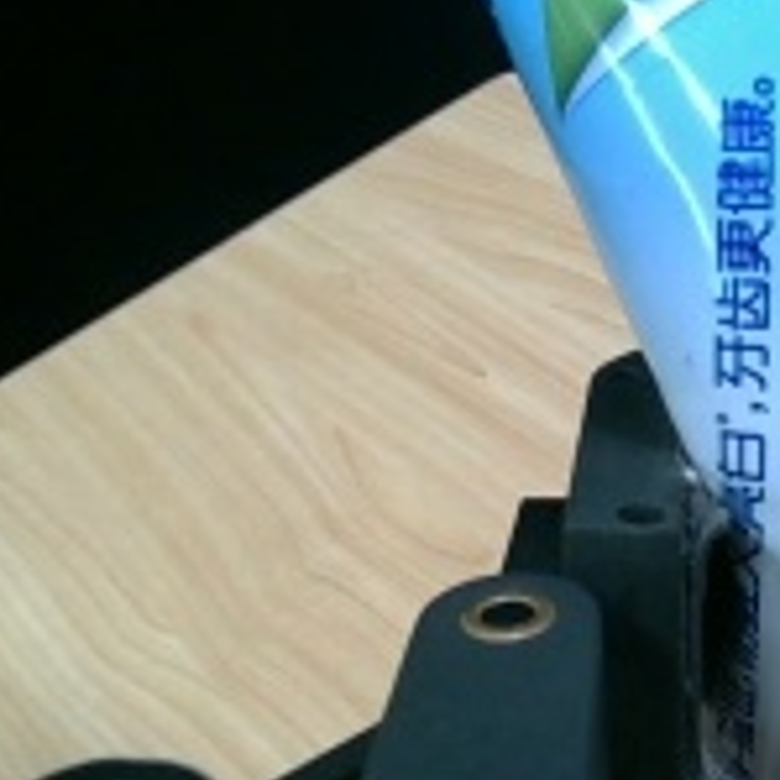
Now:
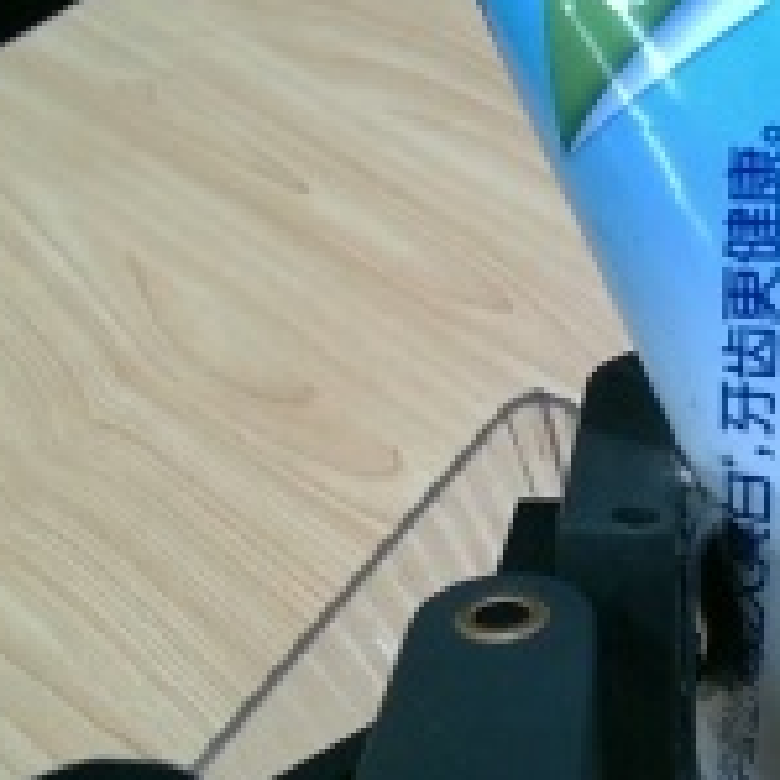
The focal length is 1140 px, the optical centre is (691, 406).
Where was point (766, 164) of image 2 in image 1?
moved
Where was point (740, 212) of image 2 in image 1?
moved
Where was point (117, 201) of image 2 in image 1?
[326, 380]
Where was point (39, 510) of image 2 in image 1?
[266, 648]
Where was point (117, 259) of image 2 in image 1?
[326, 430]
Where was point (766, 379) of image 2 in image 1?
moved
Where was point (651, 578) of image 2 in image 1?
on the gripper
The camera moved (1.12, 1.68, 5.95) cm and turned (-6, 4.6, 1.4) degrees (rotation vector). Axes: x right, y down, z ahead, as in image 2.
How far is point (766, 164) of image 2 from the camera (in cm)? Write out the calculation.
Same point in image 1: it moved, so can't triangulate
Estimated depth ≈ 7.1 cm
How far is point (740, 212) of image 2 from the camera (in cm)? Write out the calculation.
Same point in image 1: it moved, so can't triangulate
Estimated depth ≈ 7.3 cm
